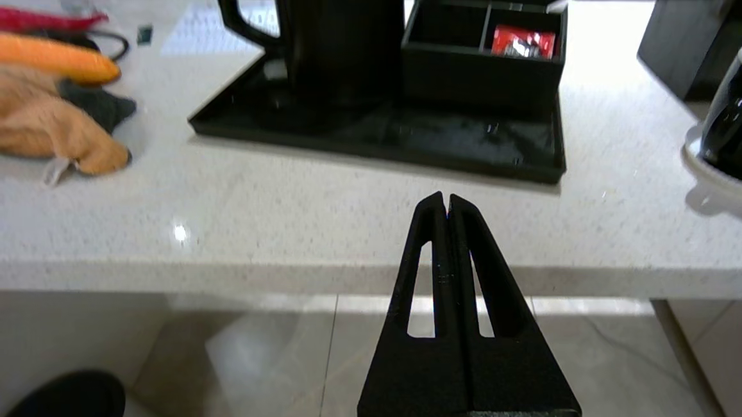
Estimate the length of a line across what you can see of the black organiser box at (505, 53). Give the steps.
Physical span ≈ 16.2 cm
Endpoints: (402, 50), (566, 55)
Span in pixels = √((566 - 402)² + (55 - 50)²) = 164 px
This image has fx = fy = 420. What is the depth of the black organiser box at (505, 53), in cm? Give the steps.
Distance from the camera = focal length · physical span / span in pixels = 420 · 16.2 / 164 = 41.5 cm
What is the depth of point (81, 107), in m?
0.403
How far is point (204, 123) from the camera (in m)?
0.409
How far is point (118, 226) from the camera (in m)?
0.336
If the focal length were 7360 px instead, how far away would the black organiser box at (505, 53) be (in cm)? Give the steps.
Distance from the camera = focal length · physical span / span in pixels = 7360 · 16.2 / 164 = 727.0 cm
